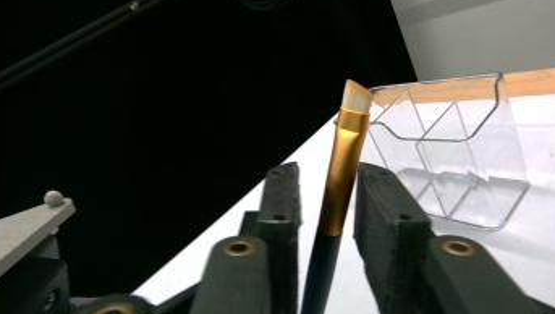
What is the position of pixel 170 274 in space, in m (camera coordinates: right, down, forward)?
(-0.136, 0.151, 0.452)

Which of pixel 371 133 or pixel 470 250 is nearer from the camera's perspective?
pixel 470 250

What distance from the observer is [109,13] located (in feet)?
3.091

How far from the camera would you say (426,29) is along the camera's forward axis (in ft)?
4.745

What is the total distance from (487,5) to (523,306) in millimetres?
1520

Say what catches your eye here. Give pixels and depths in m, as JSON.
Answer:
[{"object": "brush", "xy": [335, 220], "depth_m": 0.093}]

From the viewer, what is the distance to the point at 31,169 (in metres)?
0.873

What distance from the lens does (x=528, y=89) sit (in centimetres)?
40.7

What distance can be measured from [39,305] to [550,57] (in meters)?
1.588

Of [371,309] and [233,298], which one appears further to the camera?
[371,309]

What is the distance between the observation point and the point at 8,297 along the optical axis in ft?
0.383

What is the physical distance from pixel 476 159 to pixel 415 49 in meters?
1.475

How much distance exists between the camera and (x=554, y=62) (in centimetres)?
122.3

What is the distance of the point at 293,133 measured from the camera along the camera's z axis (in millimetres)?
1222

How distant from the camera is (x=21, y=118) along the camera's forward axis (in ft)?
2.813

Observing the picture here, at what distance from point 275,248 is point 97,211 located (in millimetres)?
998

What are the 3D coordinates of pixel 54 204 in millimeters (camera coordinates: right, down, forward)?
(-80, 17, 129)

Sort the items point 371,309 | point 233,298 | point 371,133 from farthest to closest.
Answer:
point 371,133 → point 371,309 → point 233,298
